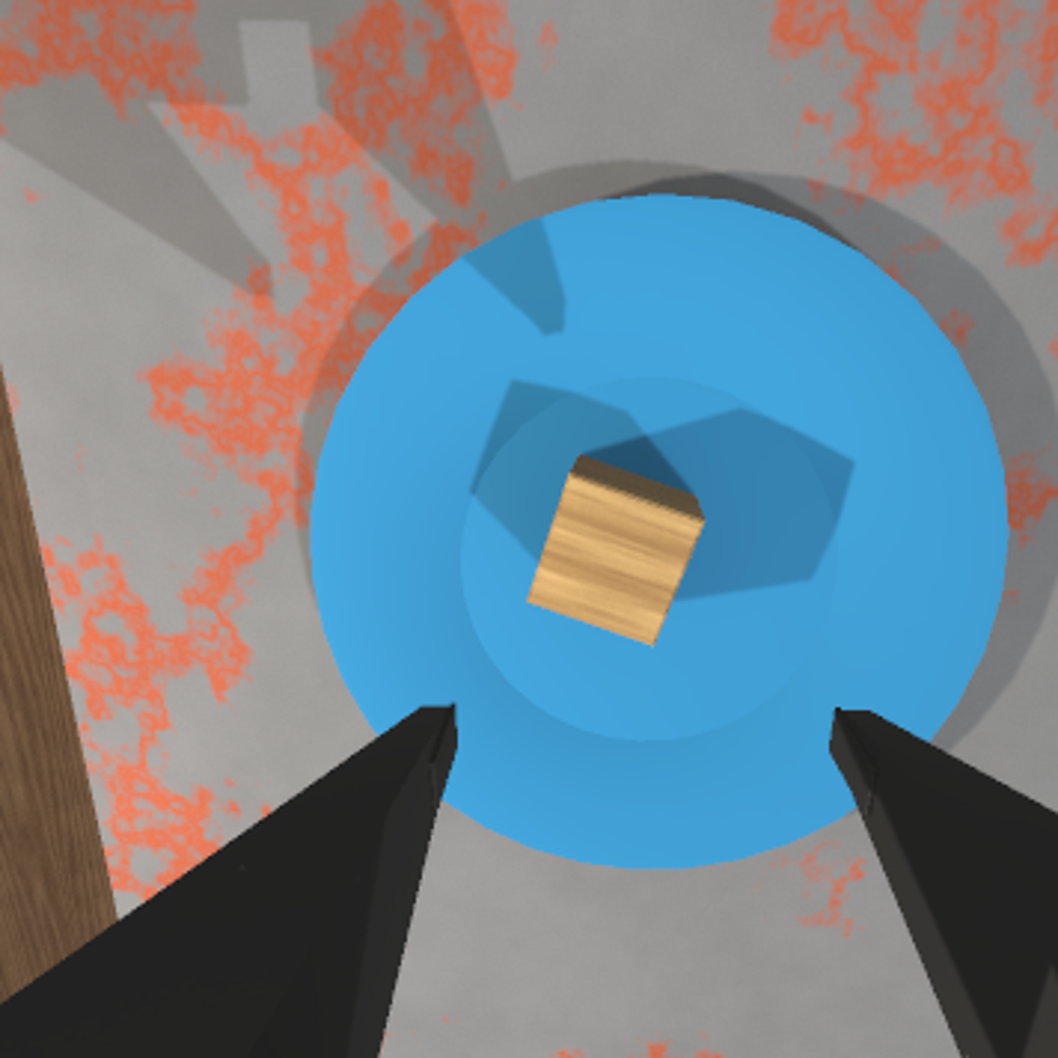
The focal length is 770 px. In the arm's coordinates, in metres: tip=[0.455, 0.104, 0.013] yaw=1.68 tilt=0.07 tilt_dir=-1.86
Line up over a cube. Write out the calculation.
Cube: at (616, 551)
Spot straight below the gripper: (642, 598)
Gap right in the picture ≈ -0.007 m
Gap up in the picture ≈ 0.013 m
Picture right, in the arm's axes = (cos(yaw), sin(yaw)) = (cos(1.68), sin(1.68)) = (-0.109, 0.994)
Picture up, in the arm's axes = (-sin(yaw), cos(yaw)) = (-0.994, -0.109)
Move = gap right · picture right + gap up · picture up = -0.007 · (-0.109, 0.994) + 0.013 · (-0.994, -0.109) = (-0.012, -0.008) m
Target = tip + move = (0.455, 0.104) + (-0.012, -0.008) = (0.443, 0.096) m
Distance to move = √((-0.012)² + (-0.008)²) = 0.014 m
Lined up before the move (within 0.02 m)? 0.014 < 0.02, so yes
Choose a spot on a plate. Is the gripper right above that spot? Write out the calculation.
Plate: at (717, 411)
Spot straight below the gripper: (642, 598)
Gap right in the picture ≈ 0.020 m
Gap up in the picture ≈ 0.045 m
Picture right, in the arm's axes = (cos(yaw), sin(yaw)) = (cos(1.68), sin(1.68)) = (-0.109, 0.994)
Picture up, in the arm's axes = (-sin(yaw), cos(yaw)) = (-0.994, -0.109)
Move = gap right · picture right + gap up · picture up = 0.020 · (-0.109, 0.994) + 0.045 · (-0.994, -0.109) = (-0.047, 0.015) m
Target = tip + move = (0.455, 0.104) + (-0.047, 0.015) = (0.408, 0.119) m
Distance to move = √((-0.047)² + 0.015²) = 0.049 m
Lined up (within 0.02 m)? 0.049 ≥ 0.02, so no
